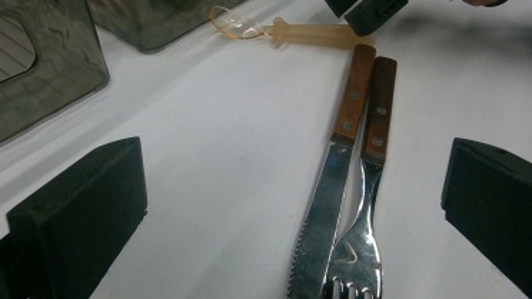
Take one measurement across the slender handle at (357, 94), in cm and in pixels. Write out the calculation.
Real size ≈ 1.5 cm
Opposite edges: (345, 91), (367, 97)
Size in pixels = sqrt((367 - 345)^2 + (97 - 91)^2) = 23 px
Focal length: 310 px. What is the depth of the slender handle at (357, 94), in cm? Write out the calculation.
Distance from the camera = focal length * real size / size in pixels = 310 * 1.5 / 23 = 20.2 cm
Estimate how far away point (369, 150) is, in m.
0.17
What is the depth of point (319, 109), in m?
0.20
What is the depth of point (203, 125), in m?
0.18
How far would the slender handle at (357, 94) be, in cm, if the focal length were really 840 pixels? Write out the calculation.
Distance from the camera = focal length * real size / size in pixels = 840 * 1.5 / 23 = 54.8 cm
